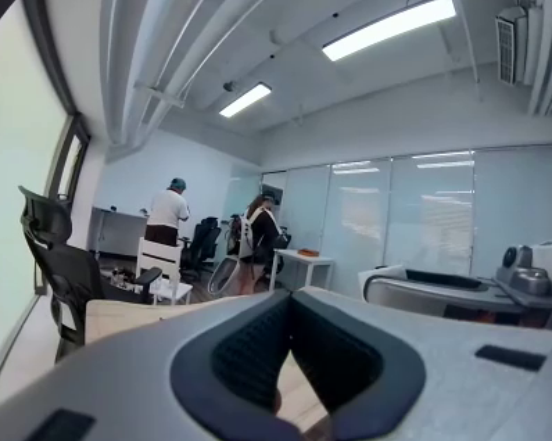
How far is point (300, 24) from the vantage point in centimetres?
164.3

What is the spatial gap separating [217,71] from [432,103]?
10.587 feet

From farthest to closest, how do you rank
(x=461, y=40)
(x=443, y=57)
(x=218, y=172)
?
1. (x=218, y=172)
2. (x=443, y=57)
3. (x=461, y=40)

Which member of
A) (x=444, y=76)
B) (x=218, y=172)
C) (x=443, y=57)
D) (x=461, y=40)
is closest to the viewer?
(x=461, y=40)

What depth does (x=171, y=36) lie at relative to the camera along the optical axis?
755 mm

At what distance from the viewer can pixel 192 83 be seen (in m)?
3.00

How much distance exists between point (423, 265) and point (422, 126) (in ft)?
6.18

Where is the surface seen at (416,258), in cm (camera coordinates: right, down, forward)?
(176.9, 53.1, 232.8)

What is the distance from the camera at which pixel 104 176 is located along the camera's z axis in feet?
9.33

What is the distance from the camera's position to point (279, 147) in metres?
4.50

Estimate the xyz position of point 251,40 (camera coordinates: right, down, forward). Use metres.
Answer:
(-0.336, -2.184, 1.991)

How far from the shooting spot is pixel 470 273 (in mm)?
1826

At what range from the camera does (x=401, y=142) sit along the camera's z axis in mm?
2533

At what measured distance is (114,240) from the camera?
308.5 cm

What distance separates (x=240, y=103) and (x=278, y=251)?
2.29m

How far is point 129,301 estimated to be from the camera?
48.06 inches

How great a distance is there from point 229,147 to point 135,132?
7.611 feet

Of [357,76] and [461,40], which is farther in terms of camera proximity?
[357,76]

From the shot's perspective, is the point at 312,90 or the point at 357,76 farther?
the point at 312,90

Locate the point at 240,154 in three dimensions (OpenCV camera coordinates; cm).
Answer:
(-83.3, -151.0, 461.4)

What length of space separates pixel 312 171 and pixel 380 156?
1.33 metres

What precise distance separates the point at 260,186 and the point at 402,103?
3.54m

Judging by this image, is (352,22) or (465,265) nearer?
(352,22)
